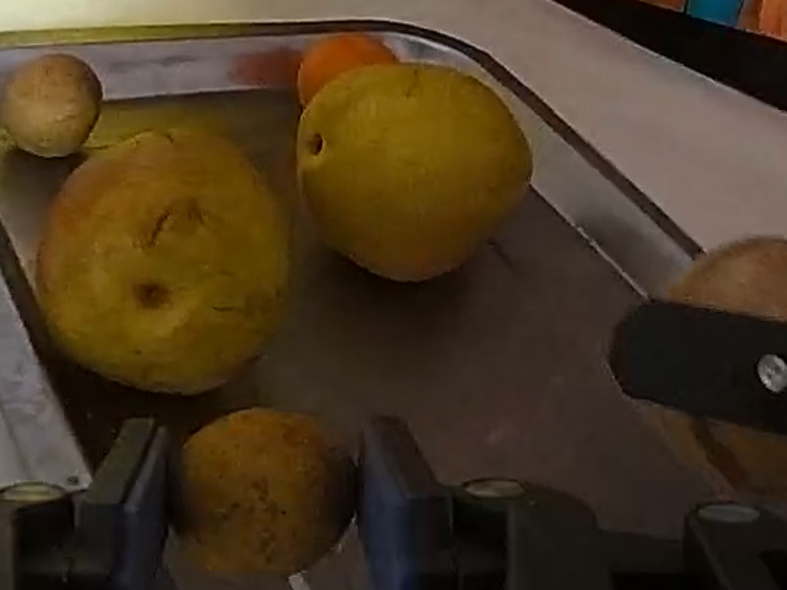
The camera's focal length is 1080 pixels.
Scanning this photo from bottom to top, which do you reach first, the small dull yellow-brown fruit near x=264, y=495 or the small brown fruit near x=51, y=104?
The small dull yellow-brown fruit.
If the robot exchanged the positions of the small dull yellow-brown fruit near x=264, y=495 and the small brown fruit near x=51, y=104, would the small brown fruit near x=51, y=104 appear on the right or left of the small dull yellow-brown fruit near x=264, y=495?
Right.
To move the view from the small dull yellow-brown fruit near x=264, y=495 over to the small brown fruit near x=51, y=104, should the frame pan left or right?
Left.
